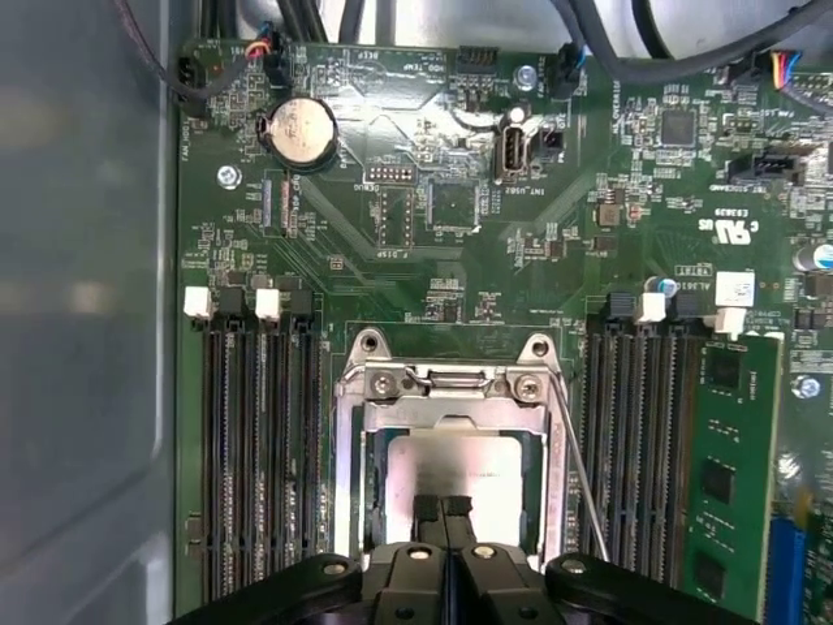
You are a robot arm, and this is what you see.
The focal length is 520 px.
(1) Judging by the image, how wide do you think the chip at (678, 130) is? Answer in cm.
Solution: 1.1 cm
(2) i need the depth for the chip at (678, 130)
A. 27.3 cm
B. 10.6 cm
C. 17.0 cm
Solution: C
